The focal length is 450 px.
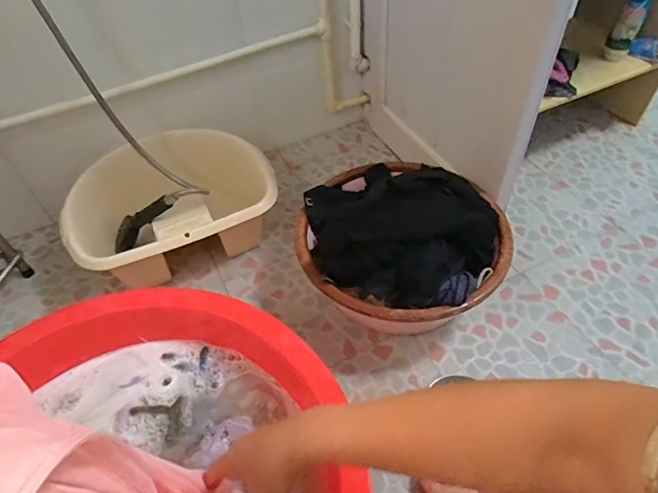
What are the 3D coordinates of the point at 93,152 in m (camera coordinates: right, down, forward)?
(-0.562, -0.224, 1.083)

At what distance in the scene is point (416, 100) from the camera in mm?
1079

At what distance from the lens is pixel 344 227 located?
823 millimetres

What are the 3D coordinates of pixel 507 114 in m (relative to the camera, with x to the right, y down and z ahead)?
(0.328, -0.242, 0.834)

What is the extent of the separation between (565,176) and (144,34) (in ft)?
3.557

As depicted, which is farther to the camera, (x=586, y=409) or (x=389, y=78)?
(x=389, y=78)

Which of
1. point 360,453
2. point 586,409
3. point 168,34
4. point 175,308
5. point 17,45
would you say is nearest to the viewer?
point 586,409

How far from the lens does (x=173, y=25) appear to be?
0.989 m

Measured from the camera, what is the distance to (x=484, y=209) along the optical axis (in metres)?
0.836

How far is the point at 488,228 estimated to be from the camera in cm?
83.1

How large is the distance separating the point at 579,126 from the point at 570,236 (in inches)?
17.27

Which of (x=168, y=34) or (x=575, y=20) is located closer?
(x=168, y=34)

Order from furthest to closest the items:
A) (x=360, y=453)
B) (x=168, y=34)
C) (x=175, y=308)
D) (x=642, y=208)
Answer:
(x=642, y=208)
(x=168, y=34)
(x=175, y=308)
(x=360, y=453)

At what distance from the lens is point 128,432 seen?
0.720 metres

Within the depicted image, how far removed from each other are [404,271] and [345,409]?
44.7 centimetres

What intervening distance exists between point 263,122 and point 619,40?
0.917 m

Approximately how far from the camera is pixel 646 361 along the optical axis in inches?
33.72

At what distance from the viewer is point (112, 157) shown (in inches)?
39.71

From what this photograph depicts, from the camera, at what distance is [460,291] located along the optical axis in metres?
0.751

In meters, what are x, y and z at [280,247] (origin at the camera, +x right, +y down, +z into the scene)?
(-0.114, 0.003, 1.068)

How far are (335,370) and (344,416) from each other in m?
0.526

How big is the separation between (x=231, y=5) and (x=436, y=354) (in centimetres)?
86.4

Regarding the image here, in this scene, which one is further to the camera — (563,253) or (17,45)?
(563,253)
